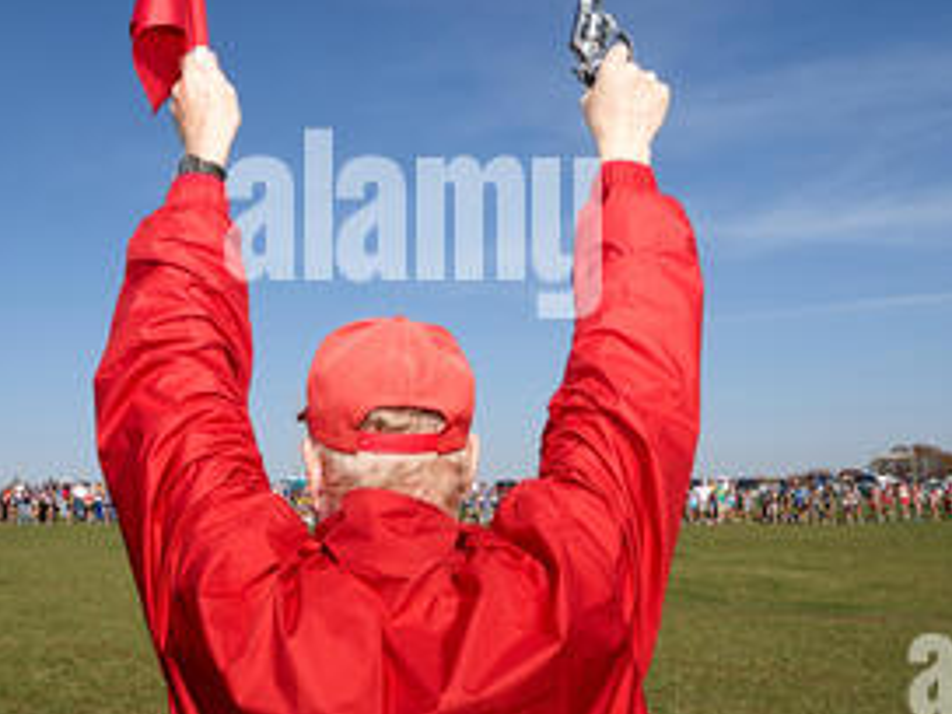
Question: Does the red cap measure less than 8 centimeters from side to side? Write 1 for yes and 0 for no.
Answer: 0

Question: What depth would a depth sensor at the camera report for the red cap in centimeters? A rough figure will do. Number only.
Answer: 115

